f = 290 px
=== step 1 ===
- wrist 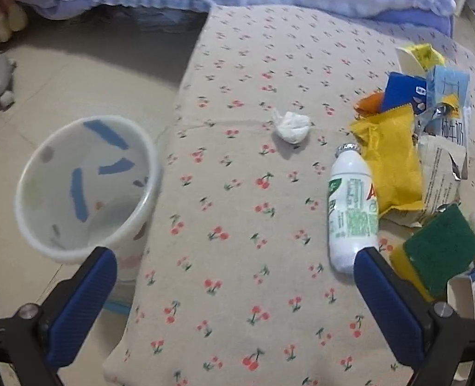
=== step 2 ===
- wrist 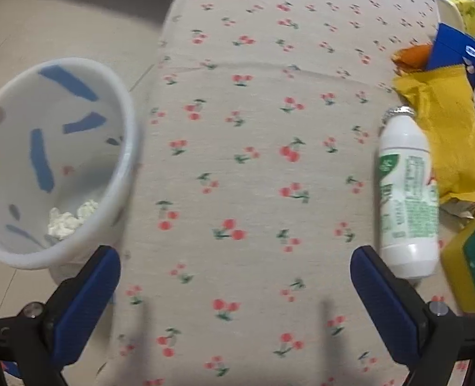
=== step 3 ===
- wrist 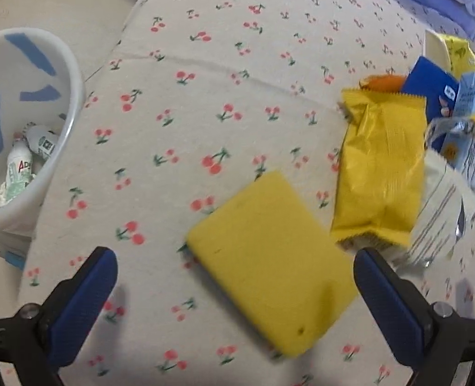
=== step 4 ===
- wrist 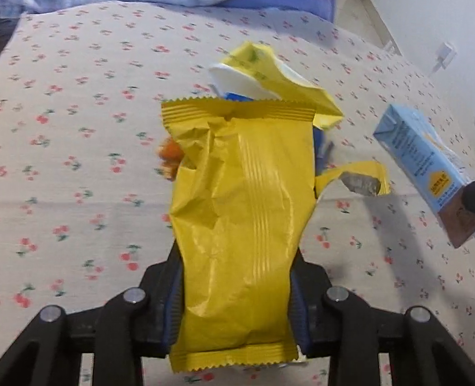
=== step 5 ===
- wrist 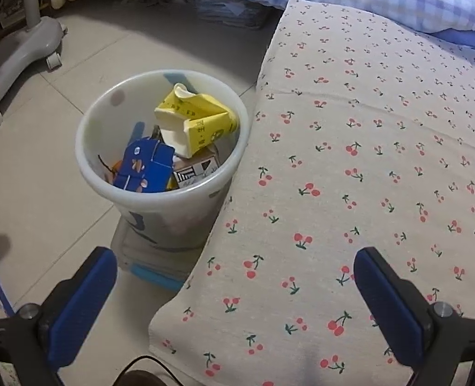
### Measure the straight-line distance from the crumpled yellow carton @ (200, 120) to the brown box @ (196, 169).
Looks like 5 cm.

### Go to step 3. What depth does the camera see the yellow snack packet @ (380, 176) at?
17 cm.

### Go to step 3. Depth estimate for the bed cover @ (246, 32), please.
The bed cover @ (246, 32) sits about 21 cm away.

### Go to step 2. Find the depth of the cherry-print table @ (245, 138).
The cherry-print table @ (245, 138) sits about 19 cm away.

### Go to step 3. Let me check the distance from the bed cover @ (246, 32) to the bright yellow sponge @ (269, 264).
The distance is about 18 cm.

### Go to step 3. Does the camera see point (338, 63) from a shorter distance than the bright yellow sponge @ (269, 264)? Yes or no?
no

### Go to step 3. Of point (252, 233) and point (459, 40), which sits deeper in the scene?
Point (459, 40), by depth.

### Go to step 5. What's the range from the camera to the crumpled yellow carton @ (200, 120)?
Estimated at 26 cm.

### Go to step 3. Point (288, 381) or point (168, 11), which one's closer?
Going with point (288, 381).

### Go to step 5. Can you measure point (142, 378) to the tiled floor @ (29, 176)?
Roughly 56 cm in a straight line.

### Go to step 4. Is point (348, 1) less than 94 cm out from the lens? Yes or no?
no

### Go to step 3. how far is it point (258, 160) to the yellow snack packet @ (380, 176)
It comes to 8 cm.

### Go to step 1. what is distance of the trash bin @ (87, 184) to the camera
The trash bin @ (87, 184) sits about 40 cm away.

